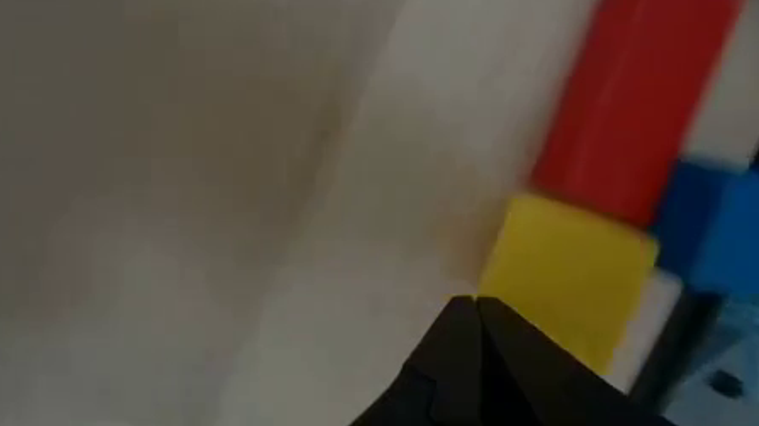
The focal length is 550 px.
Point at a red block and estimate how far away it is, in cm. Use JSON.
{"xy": [666, 16], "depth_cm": 13.0}
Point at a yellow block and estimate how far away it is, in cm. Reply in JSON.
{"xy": [567, 270], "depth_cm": 12.8}
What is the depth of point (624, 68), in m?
0.131
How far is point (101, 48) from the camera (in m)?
0.104
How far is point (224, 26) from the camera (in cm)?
11.1
